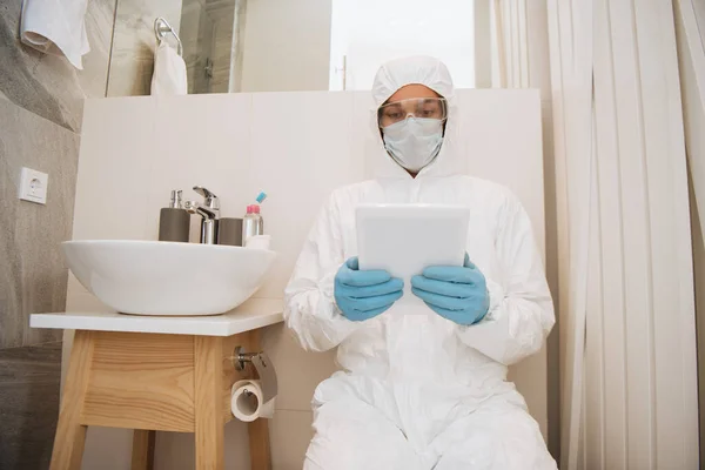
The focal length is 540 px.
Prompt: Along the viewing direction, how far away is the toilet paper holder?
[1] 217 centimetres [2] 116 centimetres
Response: 2

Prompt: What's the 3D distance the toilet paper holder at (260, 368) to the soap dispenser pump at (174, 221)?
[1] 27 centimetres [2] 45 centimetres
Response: 2

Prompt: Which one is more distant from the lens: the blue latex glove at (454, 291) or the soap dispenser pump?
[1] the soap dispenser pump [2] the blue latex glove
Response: 1

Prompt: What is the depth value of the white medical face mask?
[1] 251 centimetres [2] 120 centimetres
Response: 2

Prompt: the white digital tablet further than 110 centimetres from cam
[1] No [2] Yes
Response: 1

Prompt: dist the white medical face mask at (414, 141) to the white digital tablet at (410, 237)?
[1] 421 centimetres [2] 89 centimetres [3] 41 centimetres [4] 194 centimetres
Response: 3

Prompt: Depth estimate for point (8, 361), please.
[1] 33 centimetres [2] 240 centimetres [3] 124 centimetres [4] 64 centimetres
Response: 3

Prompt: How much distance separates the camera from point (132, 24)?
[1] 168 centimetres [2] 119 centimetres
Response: 1

